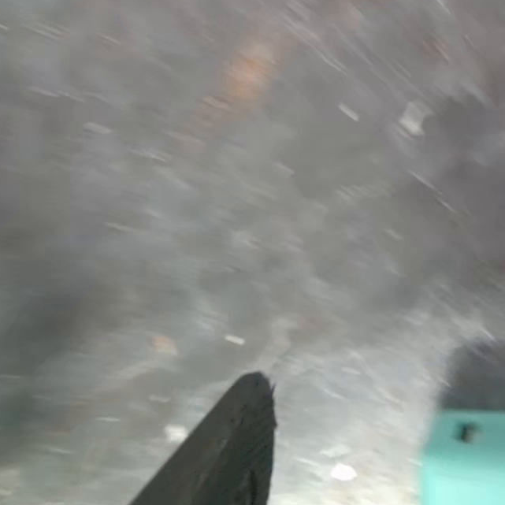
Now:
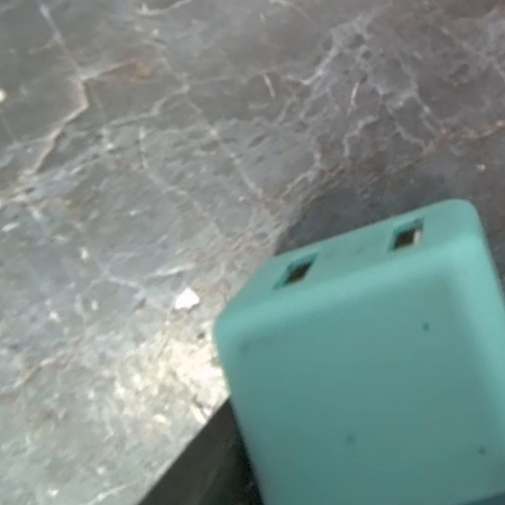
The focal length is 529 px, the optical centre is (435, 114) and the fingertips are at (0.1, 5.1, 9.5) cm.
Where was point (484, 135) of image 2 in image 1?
out of view
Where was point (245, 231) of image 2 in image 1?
[380, 423]
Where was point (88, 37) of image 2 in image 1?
[288, 302]
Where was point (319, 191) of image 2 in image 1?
[425, 393]
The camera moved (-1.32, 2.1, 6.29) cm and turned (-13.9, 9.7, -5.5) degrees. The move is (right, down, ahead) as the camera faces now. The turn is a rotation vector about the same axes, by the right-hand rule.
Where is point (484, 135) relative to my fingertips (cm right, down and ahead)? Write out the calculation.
Same point in image 1: out of view, so can't triangulate
Estimated depth ≈ 9.4 cm
Right of the camera = (x − centre x) × depth ÷ focal length = (484 − 435) × 9.4 ÷ 529 = 0.9 cm
Down from the camera = (y − centre y) × depth ÷ focal length = (135 − 114) × 9.4 ÷ 529 = 0.4 cm
Offset = (right, down, depth) − fingertips = (0.9, 0.4, 9.4) − (0.1, 5.1, 9.5) = (0.8, -4.7, -0.1) cm
Would closing now pinch that exact spot? no
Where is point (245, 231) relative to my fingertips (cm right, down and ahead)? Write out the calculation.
Same point in image 1: (380, 423)
Lens distortion: small, but non-square pixels can throw off triangulation
Estimated depth ≈ 9.6 cm
Right of the camera = (x − centre x) × depth ÷ focal length = (245 − 435) × 9.6 ÷ 529 = -3.4 cm
Down from the camera = (y − centre y) × depth ÷ focal length = (231 − 114) × 9.6 ÷ 529 = 2.1 cm
Offset = (right, down, depth) − fingertips = (-3.4, 2.1, 9.6) − (0.1, 5.1, 9.5) = (-3.5, -3.0, 0.1) cm
Would closing now pinch that exact spot? no
